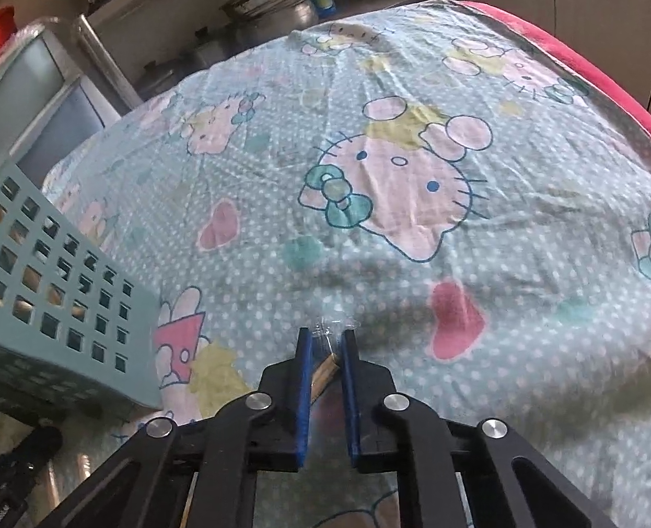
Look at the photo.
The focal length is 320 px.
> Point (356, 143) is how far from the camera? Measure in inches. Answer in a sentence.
The depth of point (356, 143) is 7.2 in.
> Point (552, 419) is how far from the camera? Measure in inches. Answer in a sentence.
The image puts point (552, 419) at a depth of 3.1 in.
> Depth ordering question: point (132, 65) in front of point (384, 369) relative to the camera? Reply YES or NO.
NO
